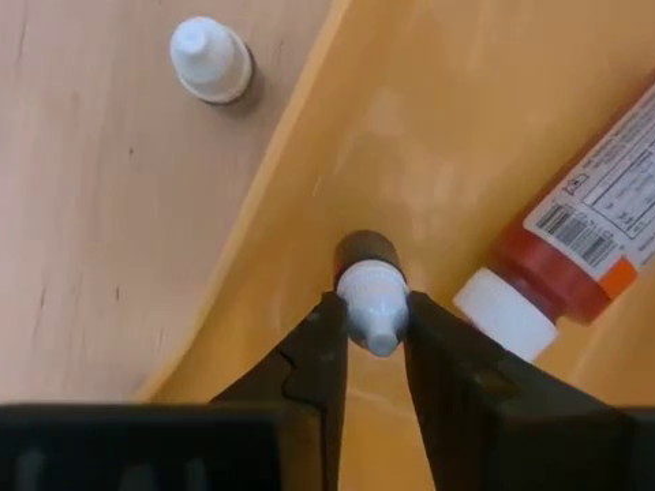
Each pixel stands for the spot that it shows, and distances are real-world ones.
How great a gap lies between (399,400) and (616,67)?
0.406 feet

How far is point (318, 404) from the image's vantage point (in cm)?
6.3

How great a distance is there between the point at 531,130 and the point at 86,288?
14.9 centimetres

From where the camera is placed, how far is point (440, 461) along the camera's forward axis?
81 millimetres

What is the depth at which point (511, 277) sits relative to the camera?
123 mm

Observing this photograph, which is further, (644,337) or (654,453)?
(644,337)

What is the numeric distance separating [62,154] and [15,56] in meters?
0.031

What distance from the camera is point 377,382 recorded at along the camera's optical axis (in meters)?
0.148

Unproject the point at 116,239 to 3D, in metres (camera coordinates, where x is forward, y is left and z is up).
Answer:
(0.141, 0.067, 0.002)

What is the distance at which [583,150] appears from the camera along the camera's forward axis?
12.6 cm

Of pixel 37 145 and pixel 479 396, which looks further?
pixel 37 145

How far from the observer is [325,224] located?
0.136 meters

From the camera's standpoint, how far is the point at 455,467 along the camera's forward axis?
0.073 metres

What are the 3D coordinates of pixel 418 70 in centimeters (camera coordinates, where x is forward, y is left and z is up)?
(13.0, -2.7, 5.2)

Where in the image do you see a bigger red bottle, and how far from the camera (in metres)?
[625, 179], 0.113 metres

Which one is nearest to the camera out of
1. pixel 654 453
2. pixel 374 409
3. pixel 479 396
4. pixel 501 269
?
pixel 654 453

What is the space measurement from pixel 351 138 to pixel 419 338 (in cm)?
6.7

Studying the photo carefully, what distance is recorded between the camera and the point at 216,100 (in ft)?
0.374
